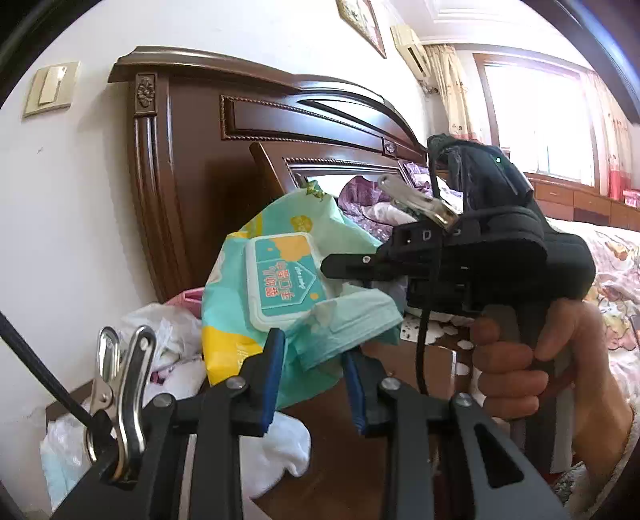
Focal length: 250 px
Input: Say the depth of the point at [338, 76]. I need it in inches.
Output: About 26.7 in.
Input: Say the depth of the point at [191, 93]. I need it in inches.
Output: About 11.4 in.
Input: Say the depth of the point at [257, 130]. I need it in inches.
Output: About 16.4 in.
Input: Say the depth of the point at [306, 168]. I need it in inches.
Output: About 15.8 in.
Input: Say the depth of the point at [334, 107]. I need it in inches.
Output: About 24.5 in.
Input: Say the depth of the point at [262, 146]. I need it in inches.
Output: About 13.4 in.
